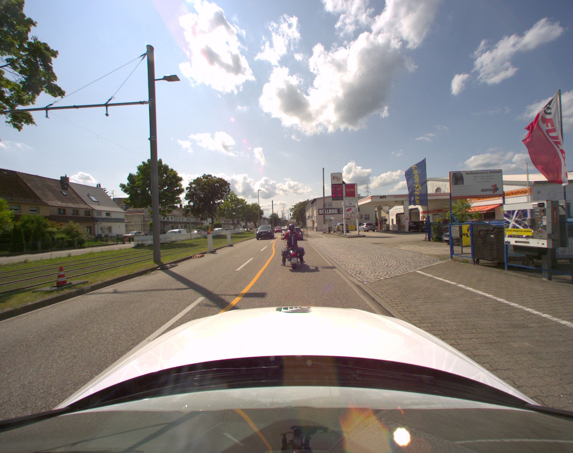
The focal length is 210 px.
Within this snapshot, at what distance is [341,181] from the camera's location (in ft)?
82.1

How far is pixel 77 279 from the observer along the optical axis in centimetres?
711

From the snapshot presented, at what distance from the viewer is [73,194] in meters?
35.4

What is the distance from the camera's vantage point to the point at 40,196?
2992 centimetres

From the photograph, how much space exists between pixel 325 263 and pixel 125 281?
277 inches

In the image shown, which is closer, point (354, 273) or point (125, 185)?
point (354, 273)

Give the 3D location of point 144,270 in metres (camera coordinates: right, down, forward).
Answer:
(-5.58, 1.70, 8.17)

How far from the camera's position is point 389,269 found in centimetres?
686

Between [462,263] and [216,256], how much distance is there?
10.8 meters

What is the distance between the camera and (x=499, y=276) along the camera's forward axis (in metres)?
5.15

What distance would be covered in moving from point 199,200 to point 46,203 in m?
19.5

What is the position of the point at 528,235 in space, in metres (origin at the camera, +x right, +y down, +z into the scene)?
(5.56, 0.24, 5.01)

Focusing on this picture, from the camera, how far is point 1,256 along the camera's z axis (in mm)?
17210

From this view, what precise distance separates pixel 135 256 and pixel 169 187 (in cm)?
1211

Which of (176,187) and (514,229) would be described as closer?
(514,229)

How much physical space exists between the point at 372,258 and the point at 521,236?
4588mm

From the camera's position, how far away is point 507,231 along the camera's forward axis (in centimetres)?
547

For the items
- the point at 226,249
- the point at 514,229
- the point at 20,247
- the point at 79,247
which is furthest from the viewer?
the point at 79,247

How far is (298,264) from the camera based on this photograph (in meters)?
7.44

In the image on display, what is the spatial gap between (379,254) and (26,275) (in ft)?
48.5

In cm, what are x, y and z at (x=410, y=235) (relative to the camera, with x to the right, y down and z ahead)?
(1239, 109, 2213)

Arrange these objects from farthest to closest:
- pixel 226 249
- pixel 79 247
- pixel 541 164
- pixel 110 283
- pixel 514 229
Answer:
pixel 79 247 → pixel 226 249 → pixel 541 164 → pixel 110 283 → pixel 514 229

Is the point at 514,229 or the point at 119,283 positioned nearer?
the point at 514,229
